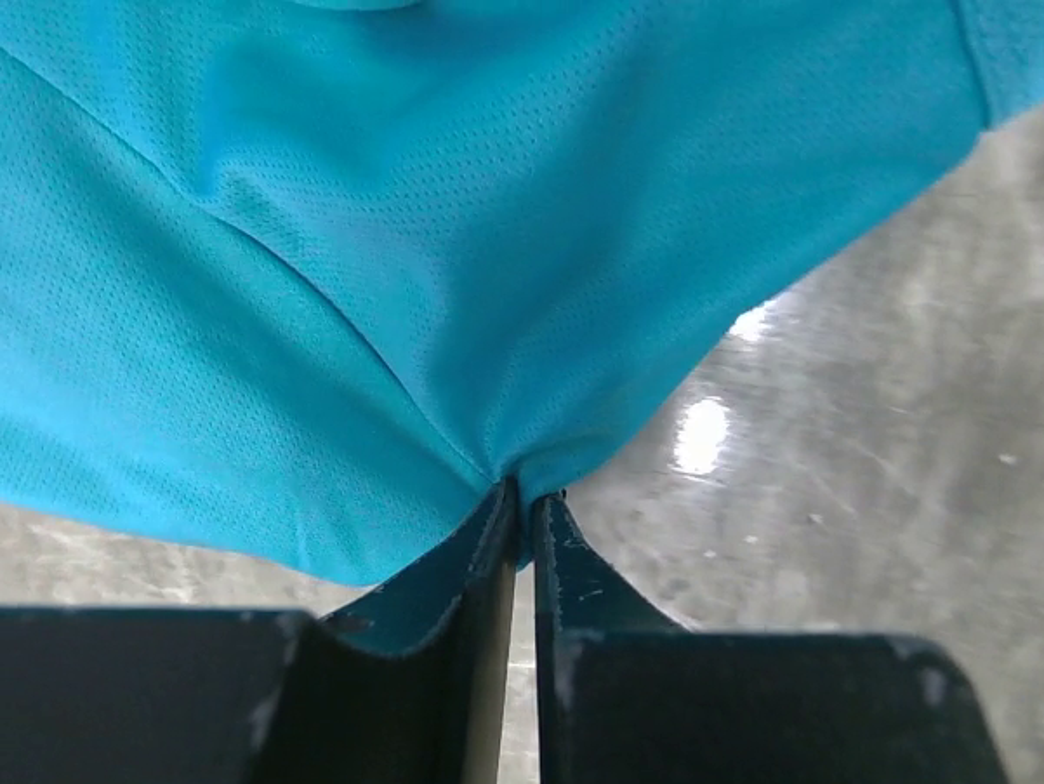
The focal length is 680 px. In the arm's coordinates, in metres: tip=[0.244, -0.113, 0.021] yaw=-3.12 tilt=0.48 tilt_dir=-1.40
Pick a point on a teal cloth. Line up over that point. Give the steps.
Teal cloth: at (350, 261)
Spot straight below the gripper: (526, 502)
Offset right in the image ≈ -0.034 m
Offset up in the image ≈ 0.052 m
Image right, in the arm's axes = (cos(yaw), sin(yaw)) = (cos(-3.12), sin(-3.12)) = (-1.000, -0.022)
Image up, in the arm's axes = (-sin(yaw), cos(yaw)) = (0.022, -1.000)
Move = offset right × image right + offset up × image up = -0.034 × (-1.000, -0.022) + 0.052 × (0.022, -1.000) = (0.035, -0.051) m
Goal = tip + move = (0.244, -0.113) + (0.035, -0.051) = (0.279, -0.164) m
Length of the move = √(0.035² + (-0.051)²) = 0.062 m
Lined up to begin with (within 0.02 m)? 0.062 ≥ 0.02, so no
